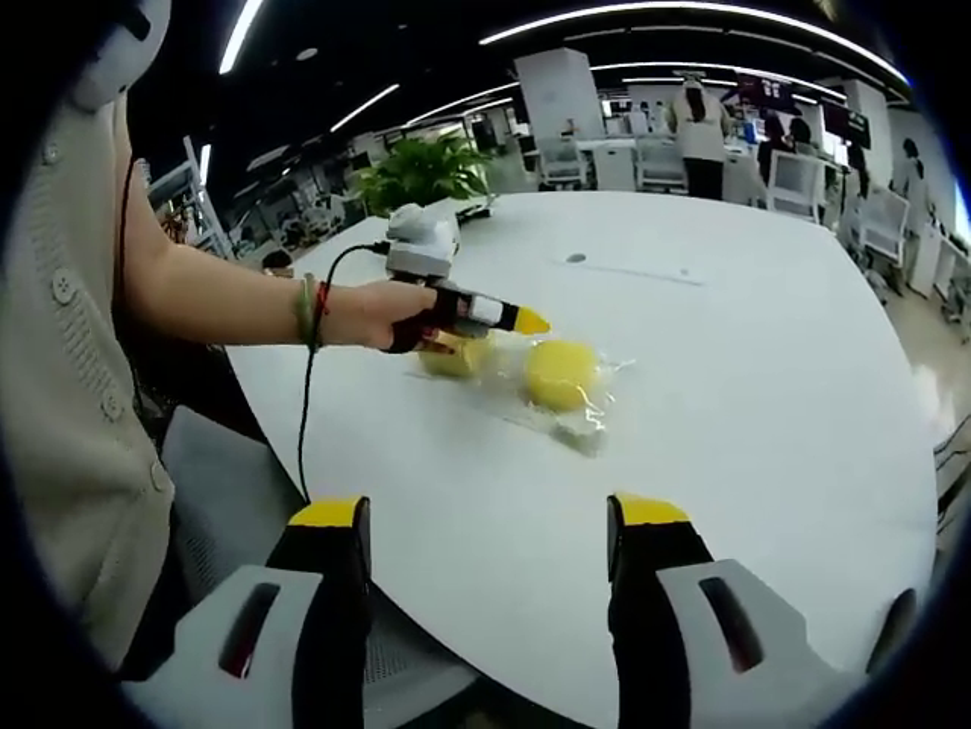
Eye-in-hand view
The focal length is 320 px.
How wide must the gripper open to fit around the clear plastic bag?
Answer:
Around 4.0 inches across.
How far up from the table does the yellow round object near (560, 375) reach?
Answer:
It's 1.6 inches tall.
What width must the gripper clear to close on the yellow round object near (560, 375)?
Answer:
The yellow round object near (560, 375): about 2.8 inches.
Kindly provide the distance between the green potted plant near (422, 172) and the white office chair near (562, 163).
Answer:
About 112.5 inches.
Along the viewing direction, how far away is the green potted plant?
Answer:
About 28.2 inches.
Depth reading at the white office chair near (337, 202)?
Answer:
The depth is 197.1 inches.
